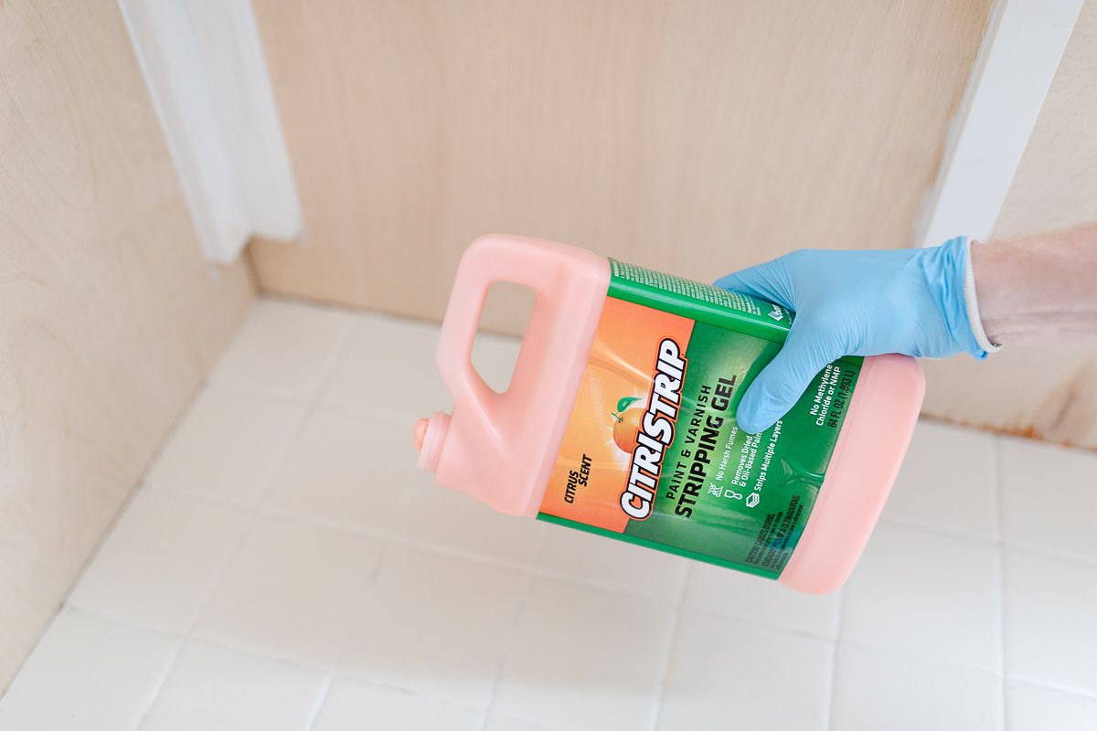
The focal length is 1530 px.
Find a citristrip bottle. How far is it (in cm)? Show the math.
Location: (665, 419)
Opposite edges: (441, 345), (889, 490)
Apparent span = sqrt((889 - 441)**2 + (490 - 345)**2) = 471 px
Actual span ~ 27.1 cm
Distance = focal length * actual span / apparent span = 1530 * 27.1 / 471 = 88.0 cm
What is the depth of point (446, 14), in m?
1.005
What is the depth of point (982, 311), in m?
0.858
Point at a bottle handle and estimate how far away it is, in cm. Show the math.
Location: (473, 296)
Opposite edges: (454, 406), (531, 239)
Apparent span = sqrt((531 - 454)**2 + (406 - 239)**2) = 184 px
Actual span ~ 10.6 cm
Distance = focal length * actual span / apparent span = 1530 * 10.6 / 184 = 88.1 cm
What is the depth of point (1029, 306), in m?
0.843
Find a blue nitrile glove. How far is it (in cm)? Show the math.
Location: (856, 313)
Opposite edges: (740, 403), (963, 276)
Apparent span = sqrt((963 - 740)**2 + (403 - 276)**2) = 257 px
Actual span ~ 14.6 cm
Distance = focal length * actual span / apparent span = 1530 * 14.6 / 257 = 86.9 cm
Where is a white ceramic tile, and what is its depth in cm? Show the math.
Location: (290, 591)
Opposite edges: (197, 635), (379, 551)
Apparent span = sqrt((379 - 197)**2 + (635 - 551)**2) = 200 px
Actual span ~ 13.7 cm
Distance = focal length * actual span / apparent span = 1530 * 13.7 / 200 = 104.8 cm
